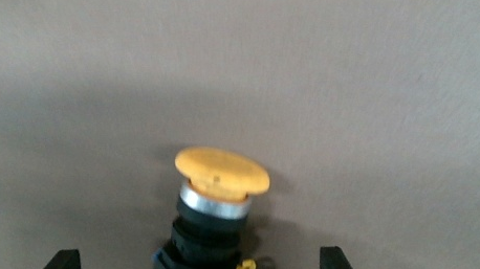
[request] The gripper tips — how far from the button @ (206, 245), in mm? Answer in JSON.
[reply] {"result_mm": 8}
